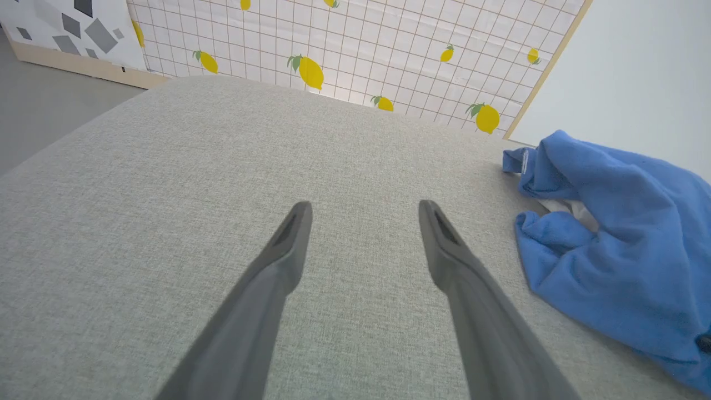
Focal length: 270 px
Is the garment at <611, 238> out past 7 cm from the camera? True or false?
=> True
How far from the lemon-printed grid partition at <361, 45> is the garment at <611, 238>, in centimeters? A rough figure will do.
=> 78 cm
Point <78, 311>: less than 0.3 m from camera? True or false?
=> True
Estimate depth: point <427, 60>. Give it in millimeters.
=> 792 mm
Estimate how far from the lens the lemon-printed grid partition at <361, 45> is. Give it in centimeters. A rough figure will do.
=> 79 cm
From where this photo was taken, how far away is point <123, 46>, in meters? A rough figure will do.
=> 0.87 m
